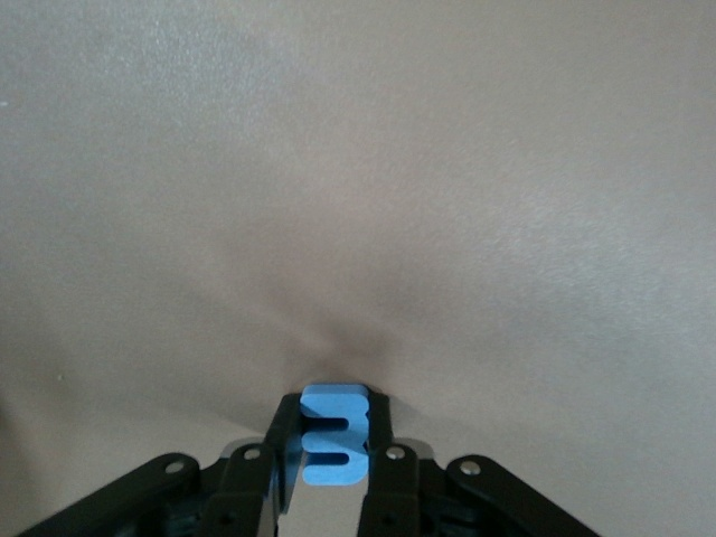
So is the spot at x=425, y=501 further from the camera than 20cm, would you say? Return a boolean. False
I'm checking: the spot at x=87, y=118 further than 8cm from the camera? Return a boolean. True
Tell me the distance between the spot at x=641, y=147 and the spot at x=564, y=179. 2.7cm.
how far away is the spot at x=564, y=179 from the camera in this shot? 14.3cm.
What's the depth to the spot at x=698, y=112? 13.9cm.
